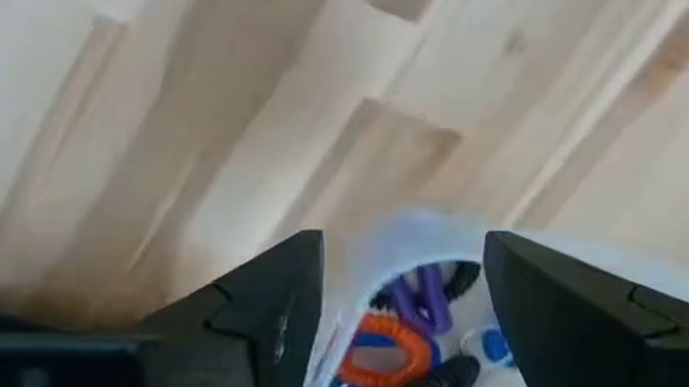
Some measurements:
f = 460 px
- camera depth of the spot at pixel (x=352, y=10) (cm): 20.1
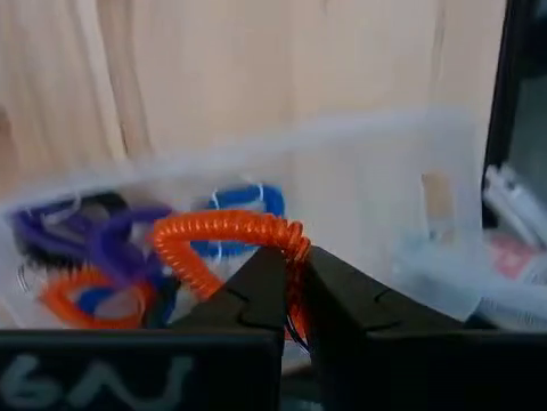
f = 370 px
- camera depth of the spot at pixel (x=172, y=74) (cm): 20.1
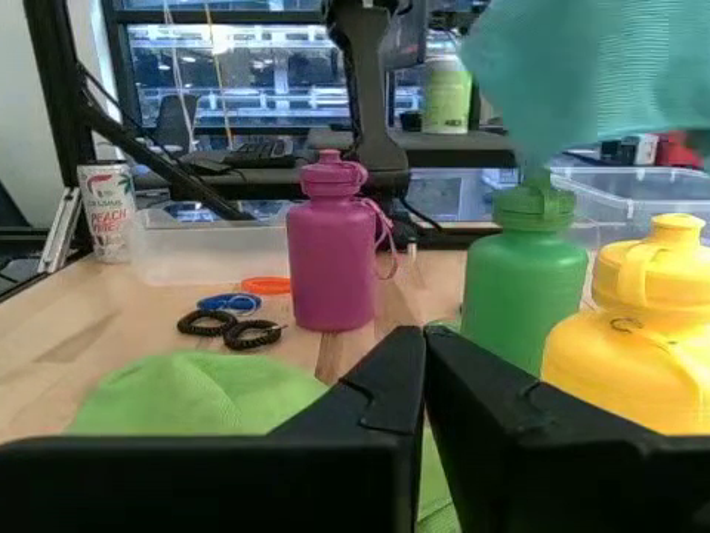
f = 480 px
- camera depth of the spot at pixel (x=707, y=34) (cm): 20.0
